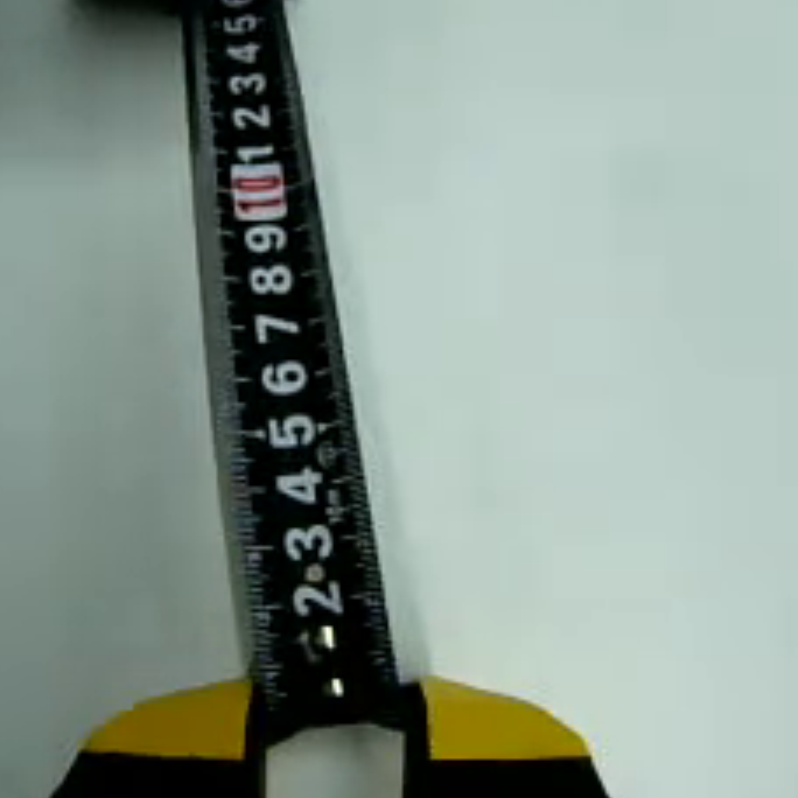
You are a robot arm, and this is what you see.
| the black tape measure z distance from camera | 0.115 m |
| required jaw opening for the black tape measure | 0.023 m |
